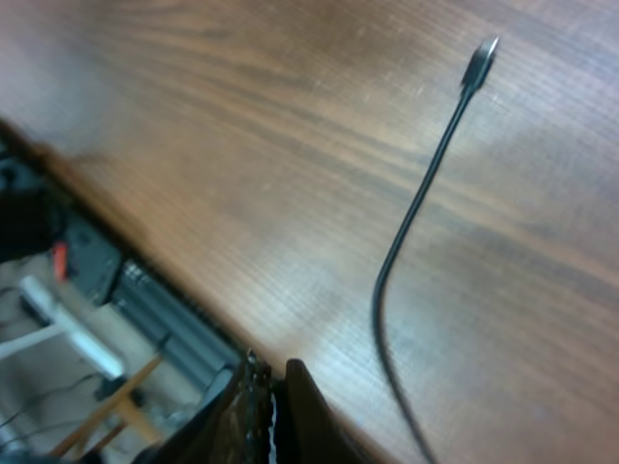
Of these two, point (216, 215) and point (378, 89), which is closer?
point (378, 89)

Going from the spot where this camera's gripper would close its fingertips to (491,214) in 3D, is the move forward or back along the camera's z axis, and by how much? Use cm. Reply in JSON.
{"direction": "forward", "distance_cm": 16.6}

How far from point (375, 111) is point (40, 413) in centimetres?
236.5

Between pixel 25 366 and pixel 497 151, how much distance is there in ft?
7.769

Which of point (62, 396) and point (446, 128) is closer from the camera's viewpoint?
point (446, 128)

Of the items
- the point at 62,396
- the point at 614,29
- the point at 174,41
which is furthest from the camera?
the point at 62,396

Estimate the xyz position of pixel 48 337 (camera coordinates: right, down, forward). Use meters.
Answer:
(-1.174, 0.473, 1.796)

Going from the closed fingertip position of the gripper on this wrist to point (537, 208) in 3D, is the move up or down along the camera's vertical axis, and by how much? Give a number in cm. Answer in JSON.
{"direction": "up", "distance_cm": 4.8}

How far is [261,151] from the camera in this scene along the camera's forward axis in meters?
0.314

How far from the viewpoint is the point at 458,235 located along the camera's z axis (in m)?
0.270

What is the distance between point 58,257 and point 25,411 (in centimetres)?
221.7

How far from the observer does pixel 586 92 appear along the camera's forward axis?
23.3 cm

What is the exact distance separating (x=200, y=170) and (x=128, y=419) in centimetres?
138.5

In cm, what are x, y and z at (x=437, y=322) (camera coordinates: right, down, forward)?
(8.5, 6.0, 28.4)

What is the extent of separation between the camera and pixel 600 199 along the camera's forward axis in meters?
0.239

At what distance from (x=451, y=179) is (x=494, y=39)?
83mm

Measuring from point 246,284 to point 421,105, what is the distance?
18.7 centimetres

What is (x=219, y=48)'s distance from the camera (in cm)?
31.2

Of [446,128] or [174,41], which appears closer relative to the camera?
[446,128]

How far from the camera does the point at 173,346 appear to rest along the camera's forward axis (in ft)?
1.191

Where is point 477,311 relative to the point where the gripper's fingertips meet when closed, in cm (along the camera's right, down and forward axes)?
(11.3, 1.6, 17.8)

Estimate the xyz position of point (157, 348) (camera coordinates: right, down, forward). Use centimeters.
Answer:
(-13.8, 10.6, 37.3)

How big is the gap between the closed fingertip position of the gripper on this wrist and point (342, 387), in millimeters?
243

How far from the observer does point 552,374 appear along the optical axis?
26.3 centimetres

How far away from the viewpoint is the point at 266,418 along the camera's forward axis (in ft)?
0.228

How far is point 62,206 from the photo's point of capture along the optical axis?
371 mm

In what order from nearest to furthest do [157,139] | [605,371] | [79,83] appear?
[605,371] < [157,139] < [79,83]
